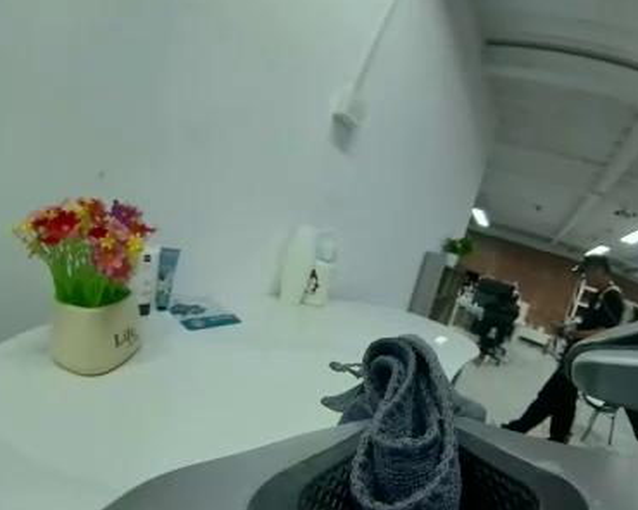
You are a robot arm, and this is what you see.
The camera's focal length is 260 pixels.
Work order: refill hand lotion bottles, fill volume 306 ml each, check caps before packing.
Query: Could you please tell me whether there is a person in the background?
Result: Yes, there is a person in dark clothing on the right side of the background.
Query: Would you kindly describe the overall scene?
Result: A white table against a pale wall holds a cream pot of colourful flowers, a couple of tubes, a flat blue item and some white bottles. In the foreground, a dark grey cloth is bunched up at the gripper. Behind the table, the room opens onto an office-like area with chairs and ceiling lights.
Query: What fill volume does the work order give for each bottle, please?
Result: 306 ml
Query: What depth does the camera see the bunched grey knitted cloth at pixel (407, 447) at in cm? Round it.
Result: Maybe 6 centimetres.
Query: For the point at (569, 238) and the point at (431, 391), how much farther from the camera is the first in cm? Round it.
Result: Close to 289 centimetres.
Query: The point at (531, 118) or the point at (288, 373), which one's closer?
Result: I'd say the point at (288, 373).
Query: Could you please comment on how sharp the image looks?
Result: The image is somewhat soft, with fine details such as small label text hard to make out.
